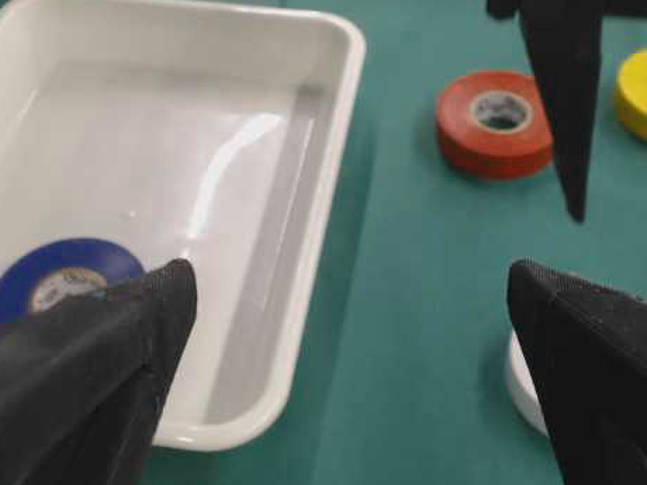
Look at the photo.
Looking at this photo, what's the depth of the surface at (353, 300)? (Unit: m)
roughly 0.456 m
the blue roll at (63, 279) vs the surface at (120, 336), which is further away
the blue roll at (63, 279)
How far back from the lens is the case at (325, 170)? (Unit: m)
roughly 0.459 m
